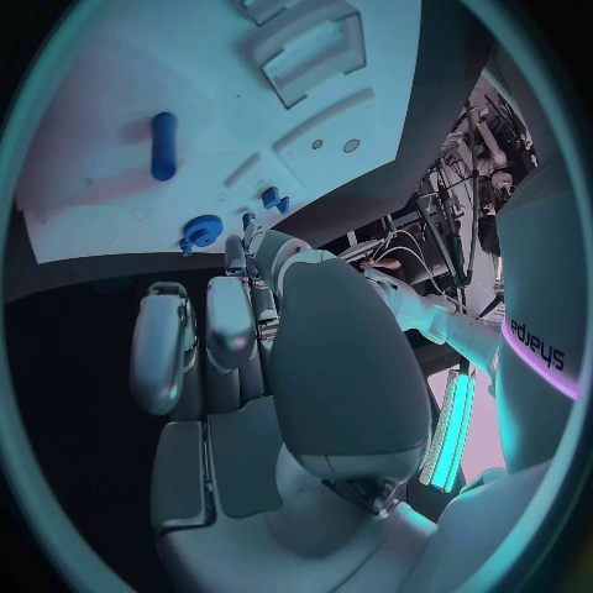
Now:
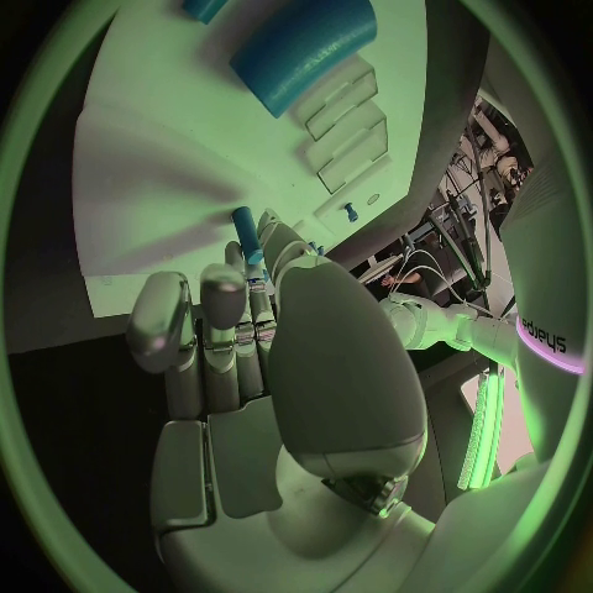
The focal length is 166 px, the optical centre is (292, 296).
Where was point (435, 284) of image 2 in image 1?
[414, 274]
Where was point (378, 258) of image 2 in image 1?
[359, 238]
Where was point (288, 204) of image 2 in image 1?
[235, 124]
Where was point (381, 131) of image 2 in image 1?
[354, 32]
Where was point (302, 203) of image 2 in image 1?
[254, 126]
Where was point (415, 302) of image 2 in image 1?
[391, 282]
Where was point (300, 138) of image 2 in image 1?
[244, 31]
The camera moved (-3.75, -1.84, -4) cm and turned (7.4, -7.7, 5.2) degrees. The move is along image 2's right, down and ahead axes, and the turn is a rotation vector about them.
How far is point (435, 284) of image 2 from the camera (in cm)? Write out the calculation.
Match in image 1: (414, 274)
Lens distortion: too large to triangulate
Depth ≈ 113.0 cm
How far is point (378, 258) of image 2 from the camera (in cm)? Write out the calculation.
Match in image 1: (359, 238)
Lens distortion: too large to triangulate
Depth ≈ 156.0 cm
